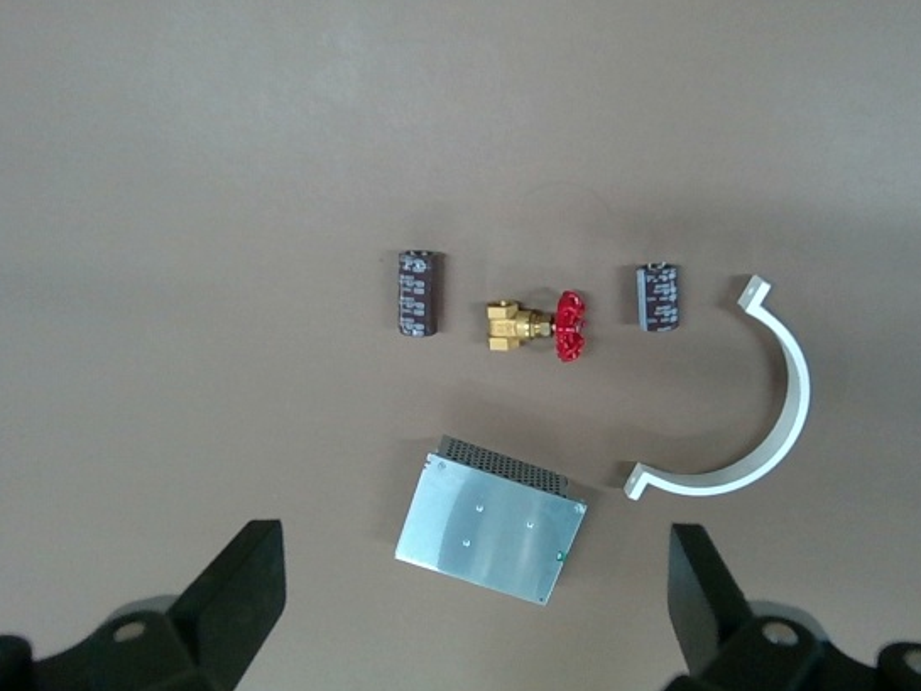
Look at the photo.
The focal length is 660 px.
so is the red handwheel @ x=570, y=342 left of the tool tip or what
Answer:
no
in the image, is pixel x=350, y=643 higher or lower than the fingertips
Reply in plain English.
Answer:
In the image, pixel x=350, y=643 appears lower than the fingertips.
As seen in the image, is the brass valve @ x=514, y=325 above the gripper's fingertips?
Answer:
Yes.
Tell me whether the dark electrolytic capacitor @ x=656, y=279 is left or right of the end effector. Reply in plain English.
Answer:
To line up with the dark electrolytic capacitor @ x=656, y=279, the gripper must shift right.
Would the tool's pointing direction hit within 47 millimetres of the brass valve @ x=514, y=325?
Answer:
yes
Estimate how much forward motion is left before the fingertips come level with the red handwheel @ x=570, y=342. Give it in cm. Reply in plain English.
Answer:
Only counting the approach direction, the red handwheel @ x=570, y=342 is forward of the fingertip plane by 31.1 centimetres.
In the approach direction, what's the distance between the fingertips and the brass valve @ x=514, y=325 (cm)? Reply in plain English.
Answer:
Moving straight along its axis, the tool tip reaches the level of the brass valve @ x=514, y=325 after 32.8 centimetres.
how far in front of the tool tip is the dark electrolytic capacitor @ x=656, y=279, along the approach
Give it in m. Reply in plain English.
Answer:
In the gripper's forward direction, the gap from the tips to the dark electrolytic capacitor @ x=656, y=279 measures 0.316 metres.
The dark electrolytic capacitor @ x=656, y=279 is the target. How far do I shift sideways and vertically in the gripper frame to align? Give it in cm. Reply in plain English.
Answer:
The alignment correction needed for the dark electrolytic capacitor @ x=656, y=279 in the tool frame is 11.0 centimetres right and 5.8 centimetres up.
